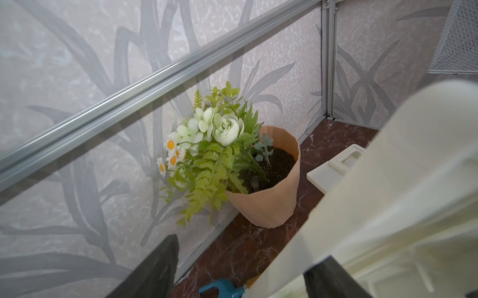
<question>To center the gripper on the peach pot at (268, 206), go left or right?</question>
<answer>right</answer>
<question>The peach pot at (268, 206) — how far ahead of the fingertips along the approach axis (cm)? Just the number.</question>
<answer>18.5</answer>
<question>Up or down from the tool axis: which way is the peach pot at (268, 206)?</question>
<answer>down</answer>
